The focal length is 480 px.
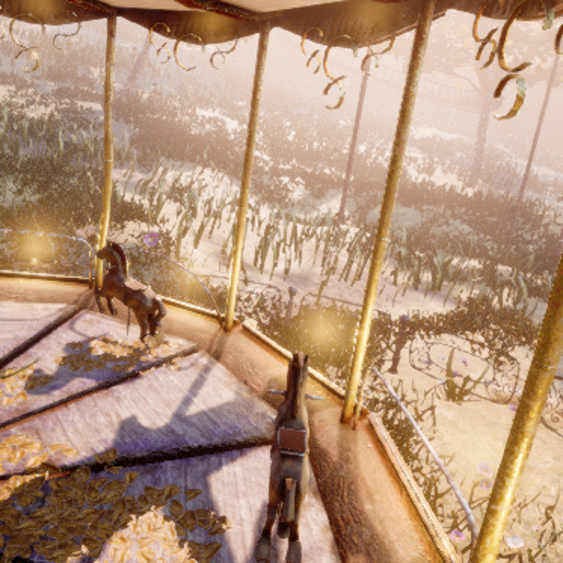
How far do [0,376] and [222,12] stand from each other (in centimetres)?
366

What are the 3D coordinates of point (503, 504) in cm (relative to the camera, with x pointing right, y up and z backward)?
(97, -97, -224)

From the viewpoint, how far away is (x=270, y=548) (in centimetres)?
296

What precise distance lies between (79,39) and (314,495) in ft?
157

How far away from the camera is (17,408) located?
156 inches

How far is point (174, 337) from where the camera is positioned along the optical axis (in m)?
5.49

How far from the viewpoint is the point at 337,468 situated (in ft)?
12.5

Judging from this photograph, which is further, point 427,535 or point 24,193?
point 24,193

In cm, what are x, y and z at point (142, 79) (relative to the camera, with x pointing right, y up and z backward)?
(-1140, 1663, -3787)

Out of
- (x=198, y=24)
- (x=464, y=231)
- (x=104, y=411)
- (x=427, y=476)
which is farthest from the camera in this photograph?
(x=464, y=231)

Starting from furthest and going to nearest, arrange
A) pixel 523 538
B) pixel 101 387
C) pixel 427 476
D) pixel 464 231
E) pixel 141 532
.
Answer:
1. pixel 464 231
2. pixel 427 476
3. pixel 523 538
4. pixel 101 387
5. pixel 141 532

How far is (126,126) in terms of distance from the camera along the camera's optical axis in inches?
996

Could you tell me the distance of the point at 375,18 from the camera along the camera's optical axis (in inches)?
152

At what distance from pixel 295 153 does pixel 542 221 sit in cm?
1432

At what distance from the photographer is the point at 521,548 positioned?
5470mm

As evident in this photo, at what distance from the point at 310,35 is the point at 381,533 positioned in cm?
415

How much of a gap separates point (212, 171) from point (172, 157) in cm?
231

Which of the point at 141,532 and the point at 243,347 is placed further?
the point at 243,347

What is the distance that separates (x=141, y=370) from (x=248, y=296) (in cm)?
551

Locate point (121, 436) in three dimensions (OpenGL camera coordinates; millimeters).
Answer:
(-1259, -1195, -3849)

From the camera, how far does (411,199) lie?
72.2 feet

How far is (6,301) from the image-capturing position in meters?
5.74
